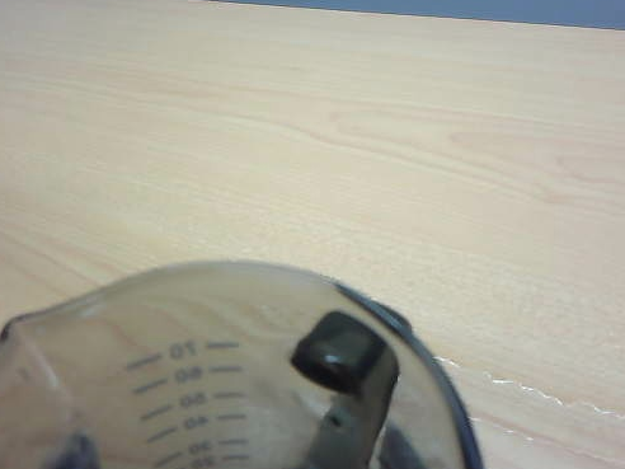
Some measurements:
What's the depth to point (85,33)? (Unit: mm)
Seen from the camera, point (85,33) lies at a depth of 480 millimetres.

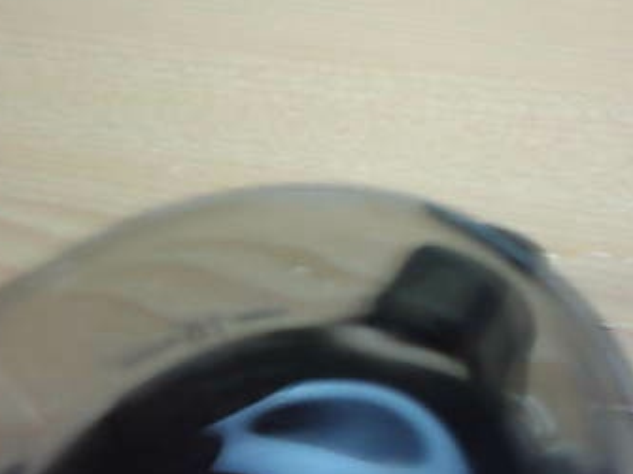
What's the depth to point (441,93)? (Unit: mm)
Seen from the camera, point (441,93) lies at a depth of 195 millimetres.

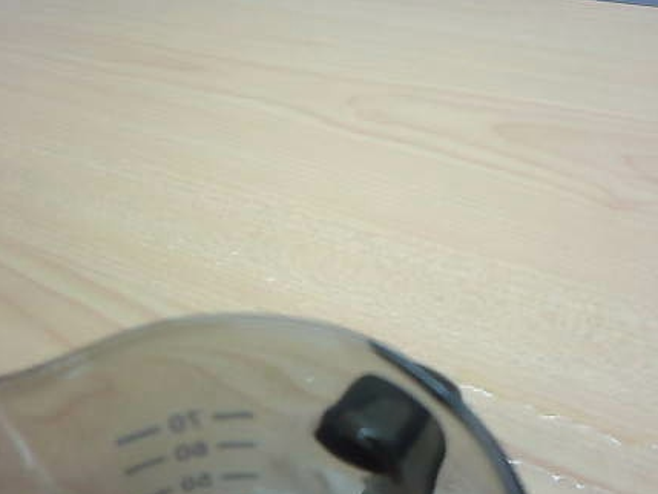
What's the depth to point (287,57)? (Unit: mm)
Seen from the camera, point (287,57) lies at a depth of 357 millimetres.

